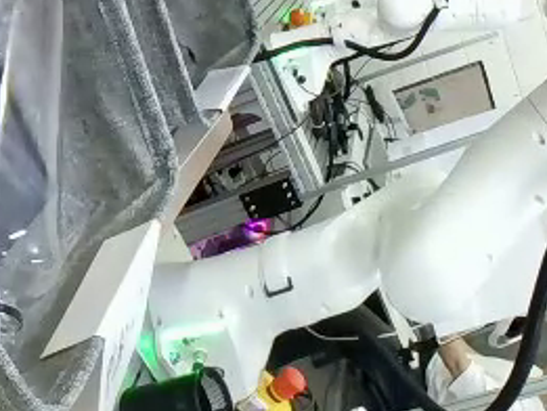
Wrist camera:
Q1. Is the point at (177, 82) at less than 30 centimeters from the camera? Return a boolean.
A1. False

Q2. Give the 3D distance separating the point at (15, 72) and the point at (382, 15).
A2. 148 centimeters

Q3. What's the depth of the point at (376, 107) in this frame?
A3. 257 centimeters

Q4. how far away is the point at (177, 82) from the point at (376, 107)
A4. 200 centimeters

